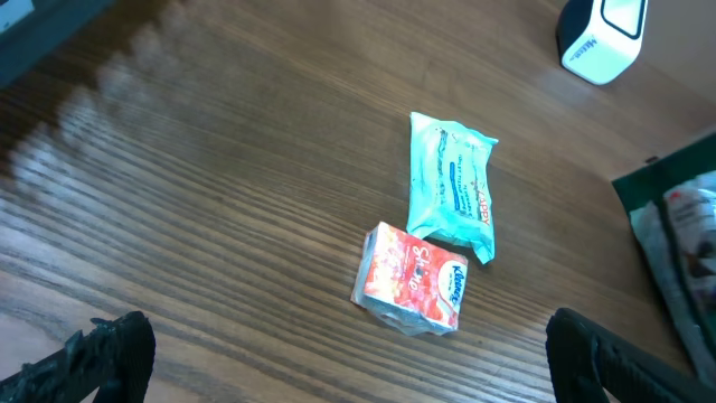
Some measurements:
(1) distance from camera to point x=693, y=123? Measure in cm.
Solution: roughly 59.5 cm
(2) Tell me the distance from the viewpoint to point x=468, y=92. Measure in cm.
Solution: roughly 39.5 cm
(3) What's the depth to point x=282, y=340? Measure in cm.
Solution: roughly 22.2 cm
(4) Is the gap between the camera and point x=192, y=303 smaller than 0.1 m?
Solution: no
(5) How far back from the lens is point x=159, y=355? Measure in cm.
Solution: roughly 8.7 cm
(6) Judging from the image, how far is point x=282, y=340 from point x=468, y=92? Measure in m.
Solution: roughly 0.316 m
